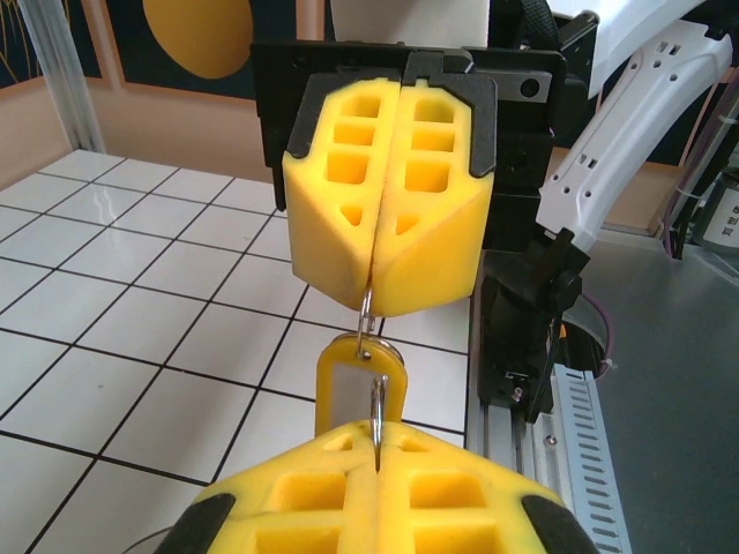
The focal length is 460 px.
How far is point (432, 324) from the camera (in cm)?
52.7
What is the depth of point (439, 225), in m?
0.097
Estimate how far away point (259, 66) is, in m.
0.147
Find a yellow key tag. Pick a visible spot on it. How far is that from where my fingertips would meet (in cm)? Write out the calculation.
Where the fingertips would meet: pixel (374, 445), depth ≈ 9.4 cm
Yellow key tag: pixel (344, 374), depth ≈ 12.1 cm
Ahead = object depth - fingertip depth = 12.1 - 9.4 = 2.7 cm
Right of the fingertips ≈ -0.7 cm
Down from the fingertips ≈ -0.9 cm
Straight-line distance = √(ahead² + right² + down²) = √(2.7² + (-0.7)² + (-0.9)²) = 2.9 cm
